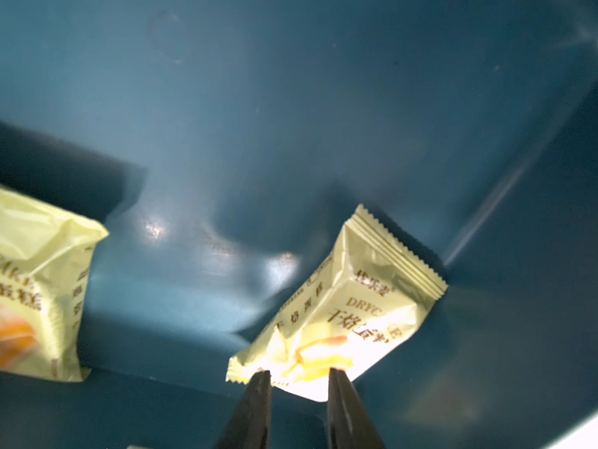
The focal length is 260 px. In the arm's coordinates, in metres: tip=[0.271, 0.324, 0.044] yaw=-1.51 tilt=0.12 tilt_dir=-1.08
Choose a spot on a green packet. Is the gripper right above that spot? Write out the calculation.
Green packet: pixel (15, 247)
Going straight down, the gripper lands at: (299, 358)
Error right in the picture ≈ -0.083 m
Error up in the picture ≈ 0.050 m
Picture right, in the arm's axes = (cos(yaw), sin(yaw)) = (cos(-1.51), sin(-1.51)) = (0.061, -0.998)
Picture up, in the arm's axes = (-sin(yaw), cos(yaw)) = (0.998, 0.061)
Move = error right * picture right + error up * picture up = -0.083 * (0.061, -0.998) + 0.050 * (0.998, 0.061) = (0.045, 0.086) m
Goal = tip + move = (0.271, 0.324) + (0.045, 0.086) = (0.316, 0.410) m
Distance to move = sqrt(0.045^2 + 0.086^2) = 0.097 m
Lined up (within 0.02 m)? 0.097 >= 0.02, so no
